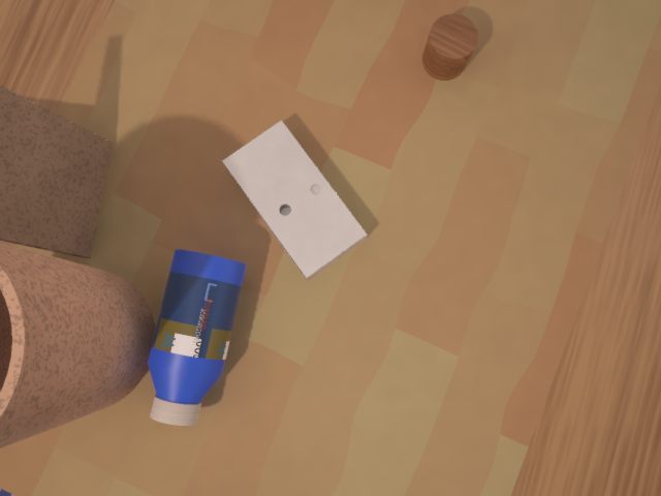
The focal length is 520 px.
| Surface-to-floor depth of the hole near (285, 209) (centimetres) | 1.1 cm |
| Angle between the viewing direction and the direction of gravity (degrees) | 8° |
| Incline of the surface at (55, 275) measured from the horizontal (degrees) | 90° |
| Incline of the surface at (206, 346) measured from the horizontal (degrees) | 38° |
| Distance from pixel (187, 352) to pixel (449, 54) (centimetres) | 26.6 cm |
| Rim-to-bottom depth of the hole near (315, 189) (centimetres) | 0.3 cm |
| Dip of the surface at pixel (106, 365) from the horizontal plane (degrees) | 89° |
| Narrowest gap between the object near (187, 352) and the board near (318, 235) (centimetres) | 2.8 cm |
